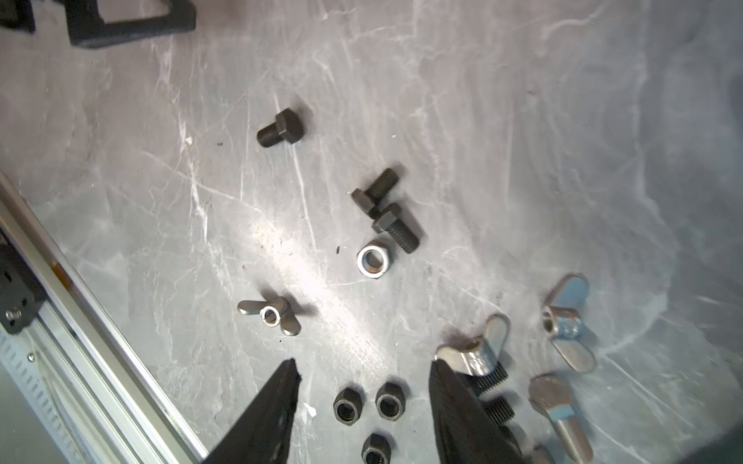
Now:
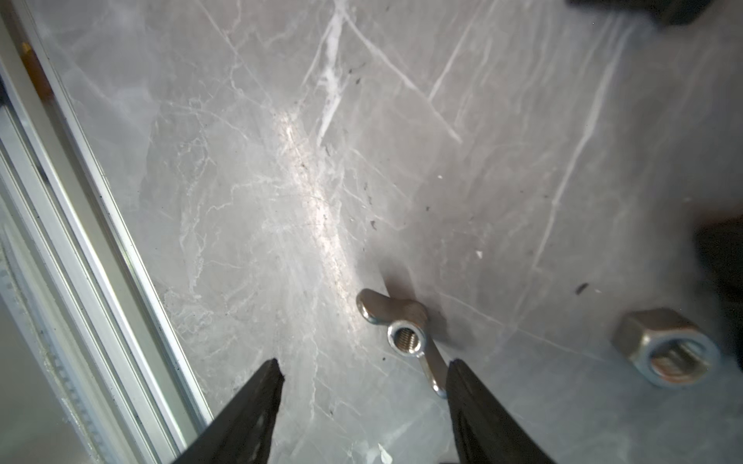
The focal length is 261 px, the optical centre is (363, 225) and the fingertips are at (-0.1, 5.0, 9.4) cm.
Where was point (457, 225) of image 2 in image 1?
[277, 248]
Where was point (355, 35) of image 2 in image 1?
[203, 188]
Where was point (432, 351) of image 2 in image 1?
[292, 319]
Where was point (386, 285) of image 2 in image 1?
[263, 296]
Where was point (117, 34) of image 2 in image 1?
[101, 234]
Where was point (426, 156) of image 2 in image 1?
[250, 224]
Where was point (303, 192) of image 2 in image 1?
[208, 268]
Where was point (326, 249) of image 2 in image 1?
[229, 292]
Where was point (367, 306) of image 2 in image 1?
[243, 308]
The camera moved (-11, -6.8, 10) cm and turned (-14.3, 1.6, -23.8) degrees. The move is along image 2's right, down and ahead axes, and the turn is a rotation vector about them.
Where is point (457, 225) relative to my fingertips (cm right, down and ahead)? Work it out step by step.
Match in image 1: (277, 248)
Lens distortion: small
Without the rotation = (277, 248) rotated by (14.3, -1.6, 23.8) degrees = (278, 144)
Parallax in x = 278 - 457 = -179 px
Pixels from centre = 278 - 363 = -85 px
Depth = (focal length * move right - pixels from centre * move ahead) / parallax = (261 * (-11) - (-85) * 10) / (-179) = (-2871 - (-850)) / (-179) = -2021 / (-179) = 11.3 cm
Right of the camera = (x - centre x) * depth / focal length = (457 - 363) * 11.3 / 261 = 4.1 cm
Down from the camera = (y - centre y) * depth / focal length = (225 - 225) * 11.3 / 261 = 0.0 cm
Offset = (right, down, depth) - fingertips = (4.1, 0.0, 11.3) - (-0.1, 5.0, 9.4) = (4.2, -5.0, 1.9) cm
Between the fingers? no
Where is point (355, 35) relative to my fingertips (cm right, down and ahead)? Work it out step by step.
Match in image 1: (203, 188)
Lens distortion: small
Without the rotation = (203, 188) rotated by (14.3, -1.6, 23.8) degrees = (222, 45)
Parallax in x = 222 - 355 = -133 px
Pixels from centre = 222 - 363 = -141 px
Depth = (focal length * move right - pixels from centre * move ahead) / parallax = (261 * (-11) - (-141) * 10) / (-133) = (-2871 - (-1410)) / (-133) = -1461 / (-133) = 11.0 cm
Right of the camera ≈ -0.3 cm
Down from the camera ≈ -7.5 cm
Offset = (right, down, depth) - fingertips = (-0.3, -7.5, 11.0) - (-0.1, 5.0, 9.4) = (-0.2, -12.5, 1.6) cm
Between the fingers? no
